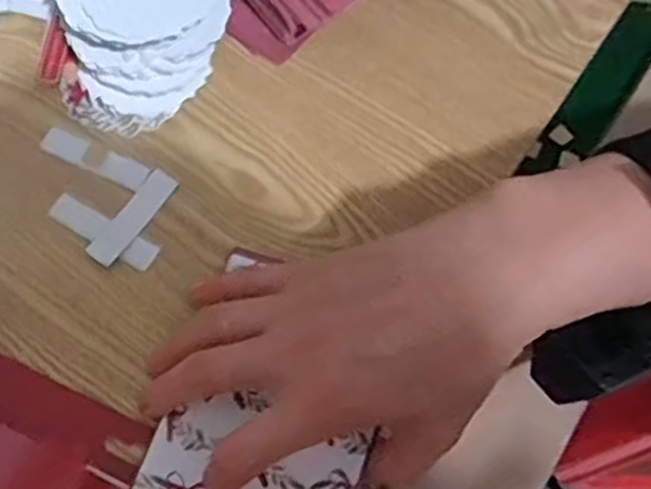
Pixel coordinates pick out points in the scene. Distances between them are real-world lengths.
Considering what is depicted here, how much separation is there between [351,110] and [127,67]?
0.122 m

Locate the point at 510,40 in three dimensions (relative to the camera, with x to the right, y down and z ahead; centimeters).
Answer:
(9.8, -11.4, 45.0)

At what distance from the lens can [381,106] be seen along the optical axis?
419mm

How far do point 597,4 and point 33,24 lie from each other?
1.041ft

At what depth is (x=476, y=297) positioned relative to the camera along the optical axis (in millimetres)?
273

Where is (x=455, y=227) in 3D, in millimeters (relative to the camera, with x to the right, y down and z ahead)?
(43, -6, 281)

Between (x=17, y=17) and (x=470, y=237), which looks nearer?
(x=470, y=237)

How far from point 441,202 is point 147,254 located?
0.152 m

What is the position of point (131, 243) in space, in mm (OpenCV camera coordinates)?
(-96, 0, 360)

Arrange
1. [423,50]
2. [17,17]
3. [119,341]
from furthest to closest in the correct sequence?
[423,50], [17,17], [119,341]

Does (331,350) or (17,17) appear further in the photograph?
(17,17)

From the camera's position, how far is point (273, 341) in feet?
0.966

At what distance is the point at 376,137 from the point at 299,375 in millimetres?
168

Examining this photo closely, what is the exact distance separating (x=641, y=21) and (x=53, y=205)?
0.362 metres

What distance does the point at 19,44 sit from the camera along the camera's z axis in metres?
0.387

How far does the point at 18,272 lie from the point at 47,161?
0.202 ft

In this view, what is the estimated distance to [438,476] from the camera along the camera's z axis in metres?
0.358

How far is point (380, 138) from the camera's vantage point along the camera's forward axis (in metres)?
0.412

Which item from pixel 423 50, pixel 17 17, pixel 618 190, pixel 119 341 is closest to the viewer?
pixel 618 190

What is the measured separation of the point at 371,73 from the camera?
1.397 feet

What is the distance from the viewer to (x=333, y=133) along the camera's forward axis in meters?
0.407

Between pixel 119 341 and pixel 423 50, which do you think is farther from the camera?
pixel 423 50

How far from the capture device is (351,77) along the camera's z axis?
422mm
